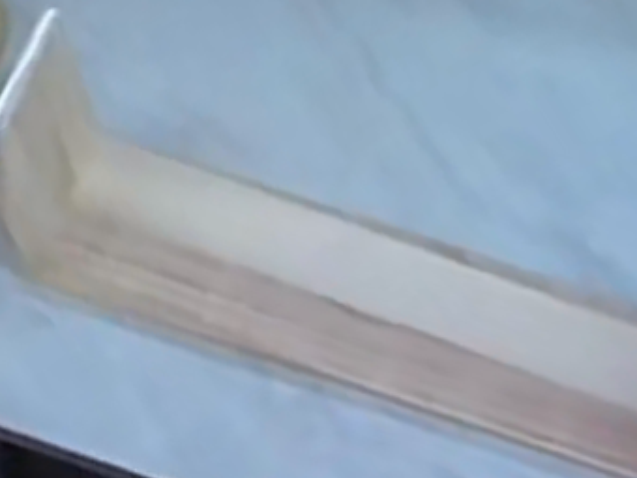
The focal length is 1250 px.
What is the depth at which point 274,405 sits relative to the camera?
24.11 inches

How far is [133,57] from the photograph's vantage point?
683 mm

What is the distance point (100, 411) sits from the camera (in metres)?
0.605

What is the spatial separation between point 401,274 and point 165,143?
5.66 inches

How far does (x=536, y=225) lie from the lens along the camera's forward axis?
2.176 feet

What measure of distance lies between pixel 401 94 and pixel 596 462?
0.724 ft

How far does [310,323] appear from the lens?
63.0 centimetres

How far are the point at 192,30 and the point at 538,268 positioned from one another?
0.755ft

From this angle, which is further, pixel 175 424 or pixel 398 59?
pixel 398 59

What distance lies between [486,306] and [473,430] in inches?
2.48

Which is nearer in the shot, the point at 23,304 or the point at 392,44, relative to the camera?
the point at 23,304

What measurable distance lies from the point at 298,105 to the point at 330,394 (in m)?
0.163

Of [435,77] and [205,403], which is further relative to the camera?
[435,77]

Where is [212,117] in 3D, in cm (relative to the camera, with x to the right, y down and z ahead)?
(-5.7, -6.6, 67.4)

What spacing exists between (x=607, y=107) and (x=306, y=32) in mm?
172

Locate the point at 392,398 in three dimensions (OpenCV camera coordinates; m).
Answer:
(0.036, 0.078, 0.618)

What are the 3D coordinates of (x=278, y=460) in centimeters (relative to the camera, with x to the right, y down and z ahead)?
(-1.9, 10.6, 60.2)

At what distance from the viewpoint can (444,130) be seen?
26.86 inches

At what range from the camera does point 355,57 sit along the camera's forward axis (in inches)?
27.53

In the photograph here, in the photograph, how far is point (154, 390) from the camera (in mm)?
611

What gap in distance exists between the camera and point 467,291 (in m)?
0.637
